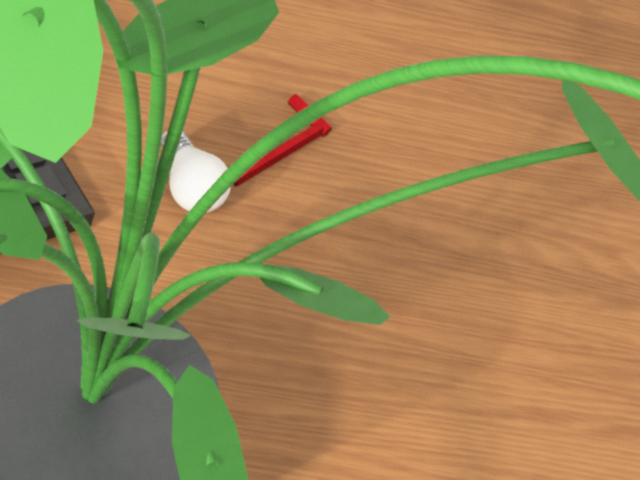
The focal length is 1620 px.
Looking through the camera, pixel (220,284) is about 514 millimetres away.
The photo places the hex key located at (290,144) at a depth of 739 millimetres.
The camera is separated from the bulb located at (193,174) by 688 millimetres.
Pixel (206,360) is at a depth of 563 millimetres.
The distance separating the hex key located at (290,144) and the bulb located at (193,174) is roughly 67 millimetres.
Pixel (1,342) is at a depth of 544 millimetres.
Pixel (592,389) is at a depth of 711 millimetres.
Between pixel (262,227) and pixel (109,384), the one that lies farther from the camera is pixel (262,227).
